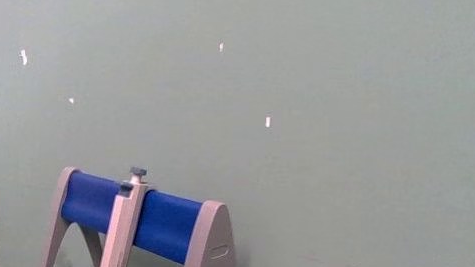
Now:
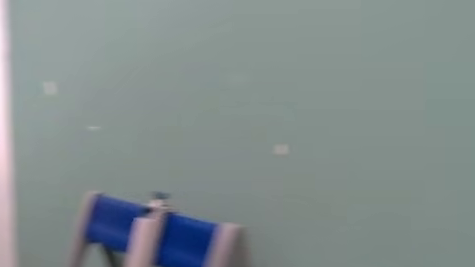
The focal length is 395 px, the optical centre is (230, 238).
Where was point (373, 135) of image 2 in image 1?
[367, 107]
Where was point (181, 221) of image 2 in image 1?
[162, 199]
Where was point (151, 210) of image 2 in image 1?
[130, 187]
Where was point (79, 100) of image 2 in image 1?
[56, 71]
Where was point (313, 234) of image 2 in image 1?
[302, 213]
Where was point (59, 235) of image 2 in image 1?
[38, 215]
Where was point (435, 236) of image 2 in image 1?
[430, 215]
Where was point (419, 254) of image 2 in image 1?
[413, 234]
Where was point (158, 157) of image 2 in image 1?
[139, 132]
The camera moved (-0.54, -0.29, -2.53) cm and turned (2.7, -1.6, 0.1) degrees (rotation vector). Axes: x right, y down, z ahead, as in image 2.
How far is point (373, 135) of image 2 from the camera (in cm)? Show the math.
In image 1: (367, 107)
Lens distortion: small
Without the rotation = (367, 107) rotated by (-2.7, 1.6, -0.1) degrees = (377, 126)
Parallax in y = 126 - 135 = -9 px, too small to triangulate
Depth ~ 40.6 cm
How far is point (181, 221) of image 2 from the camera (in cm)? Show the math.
In image 1: (162, 199)
Lens distortion: small
Without the rotation = (162, 199) rotated by (-2.7, 1.6, -0.1) degrees = (173, 218)
Parallax in x = 173 - 181 = -8 px, too small to triangulate
Depth ~ 47.7 cm
